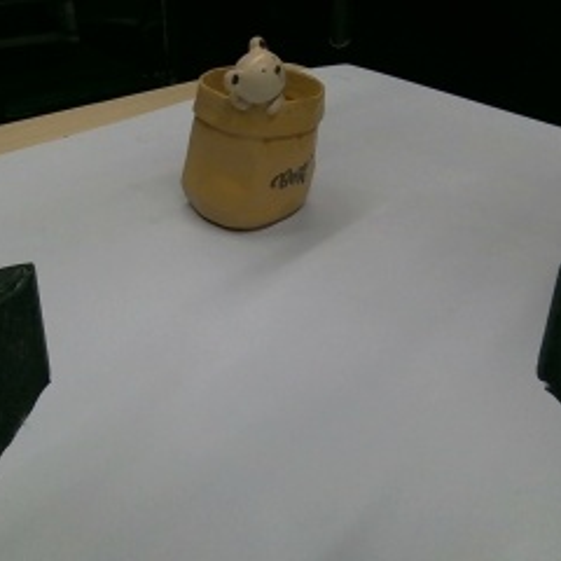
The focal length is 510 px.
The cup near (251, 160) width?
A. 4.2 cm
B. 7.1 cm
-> B
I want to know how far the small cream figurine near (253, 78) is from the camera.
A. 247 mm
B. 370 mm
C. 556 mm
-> A
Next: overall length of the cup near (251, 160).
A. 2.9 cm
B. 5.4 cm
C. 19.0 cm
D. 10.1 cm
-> D
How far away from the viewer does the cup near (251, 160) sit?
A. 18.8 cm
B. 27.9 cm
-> B
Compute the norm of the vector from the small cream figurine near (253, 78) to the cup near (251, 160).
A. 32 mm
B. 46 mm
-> B
